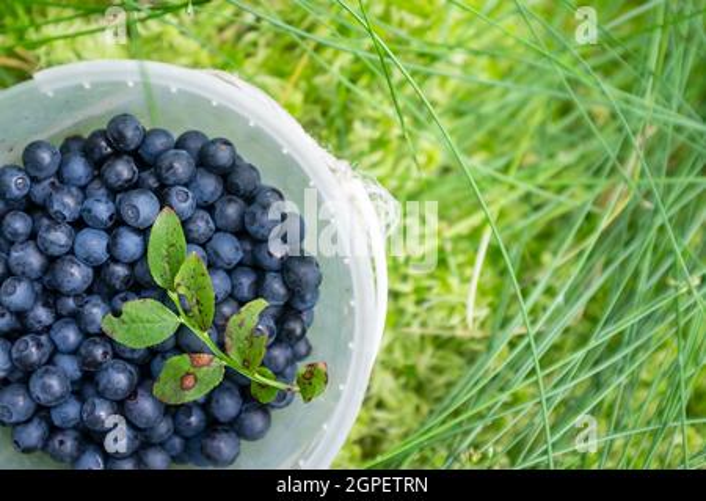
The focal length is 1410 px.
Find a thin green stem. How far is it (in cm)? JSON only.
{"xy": [225, 355], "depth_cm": 31.3}
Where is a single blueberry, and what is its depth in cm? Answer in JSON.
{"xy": [143, 407], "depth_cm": 33.1}
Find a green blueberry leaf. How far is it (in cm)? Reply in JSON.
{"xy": [167, 248], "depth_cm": 30.4}
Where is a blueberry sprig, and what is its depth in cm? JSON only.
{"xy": [200, 321], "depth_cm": 30.7}
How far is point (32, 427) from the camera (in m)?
0.334
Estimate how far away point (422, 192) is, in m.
0.417
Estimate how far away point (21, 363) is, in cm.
32.8
